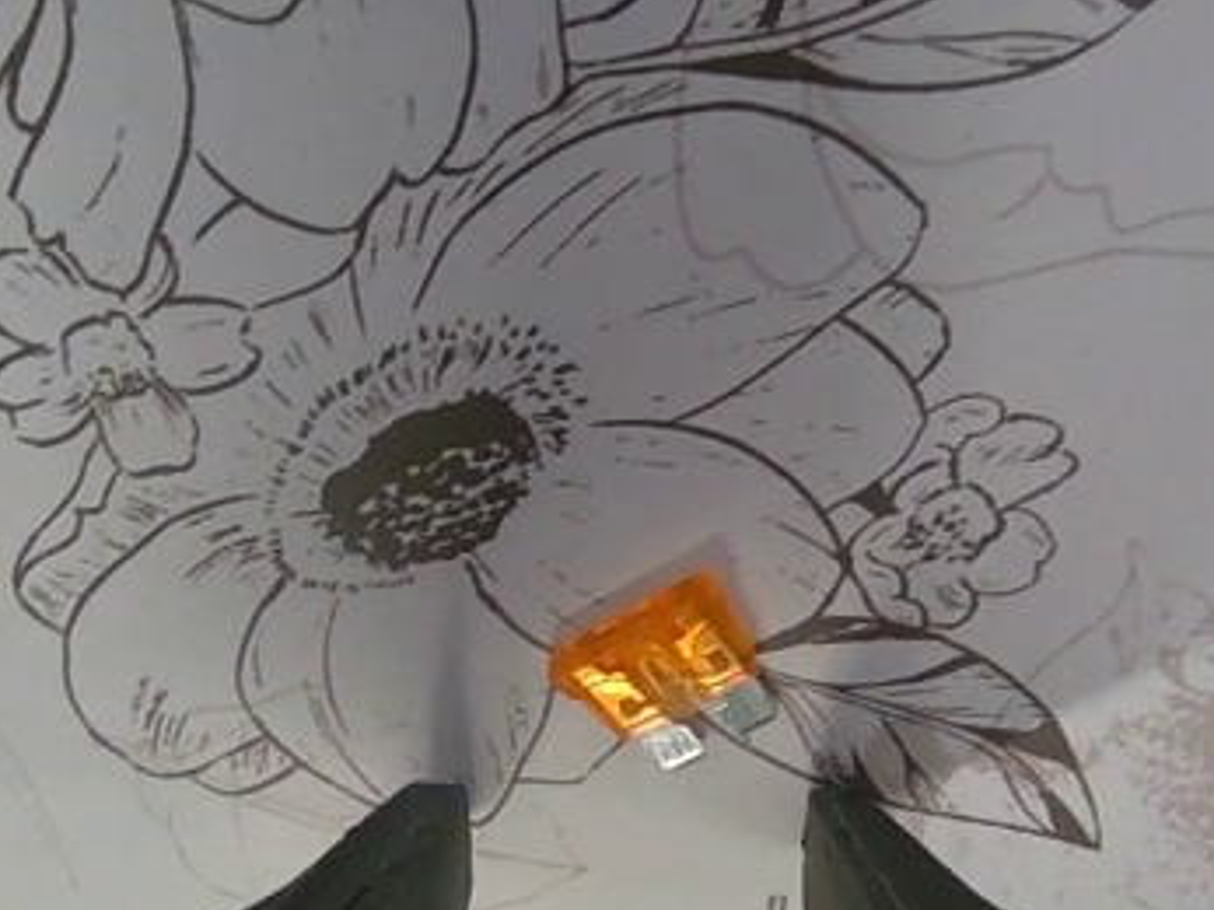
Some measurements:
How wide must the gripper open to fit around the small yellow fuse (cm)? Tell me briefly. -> Close to 1.8 centimeters.
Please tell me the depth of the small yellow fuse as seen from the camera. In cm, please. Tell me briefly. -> About 13.9 centimeters.
